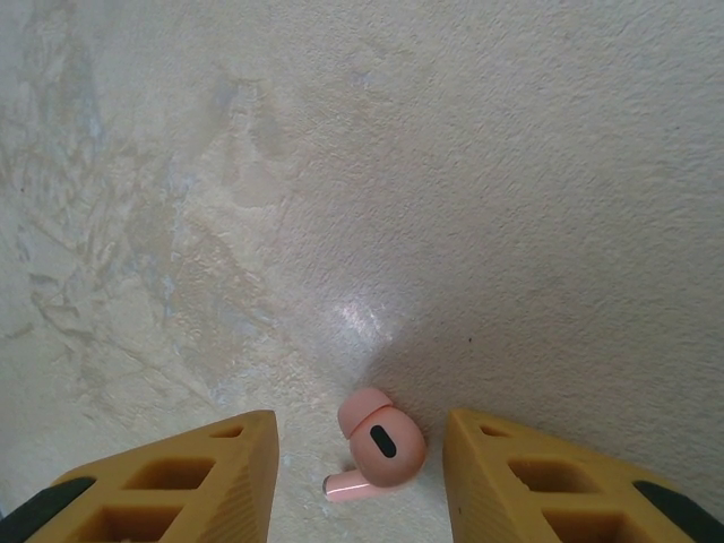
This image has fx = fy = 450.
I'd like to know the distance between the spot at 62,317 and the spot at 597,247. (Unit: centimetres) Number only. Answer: 19.3
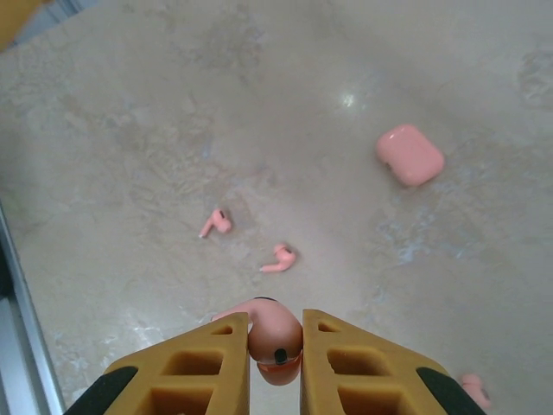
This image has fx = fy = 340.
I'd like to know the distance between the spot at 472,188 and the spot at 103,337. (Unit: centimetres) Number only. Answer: 35.6
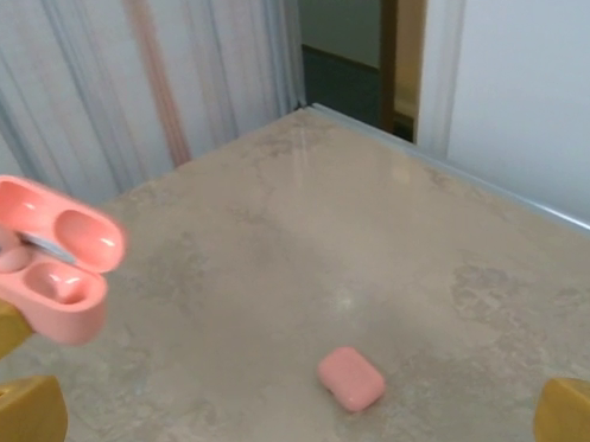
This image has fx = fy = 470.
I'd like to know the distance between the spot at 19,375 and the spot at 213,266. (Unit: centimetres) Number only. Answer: 23.3
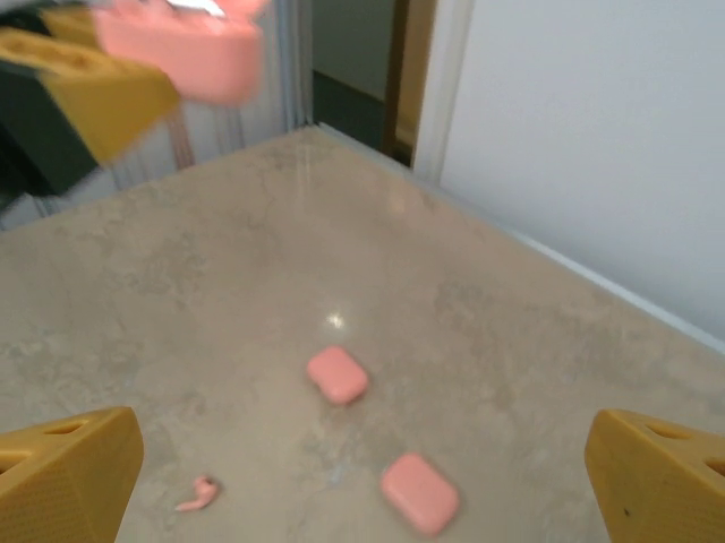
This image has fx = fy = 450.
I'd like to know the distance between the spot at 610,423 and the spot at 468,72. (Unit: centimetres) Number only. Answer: 69.3
